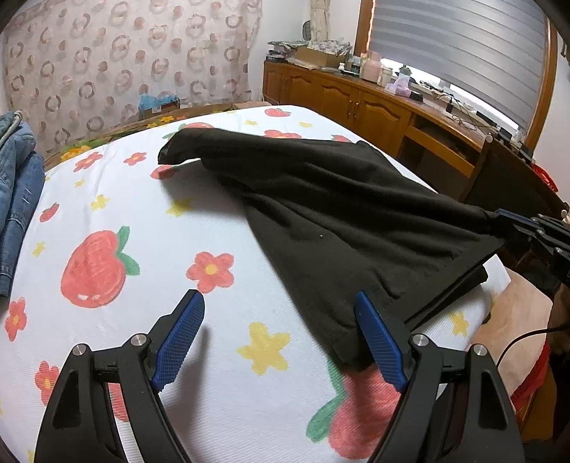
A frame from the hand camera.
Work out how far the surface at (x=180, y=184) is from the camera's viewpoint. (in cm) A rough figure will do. 21
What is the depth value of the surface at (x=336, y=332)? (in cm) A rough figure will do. 12
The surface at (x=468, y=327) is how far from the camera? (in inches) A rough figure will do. 5
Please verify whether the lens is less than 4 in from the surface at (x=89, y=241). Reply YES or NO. NO
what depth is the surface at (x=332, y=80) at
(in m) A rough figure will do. 1.30
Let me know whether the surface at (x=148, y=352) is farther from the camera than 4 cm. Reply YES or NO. YES
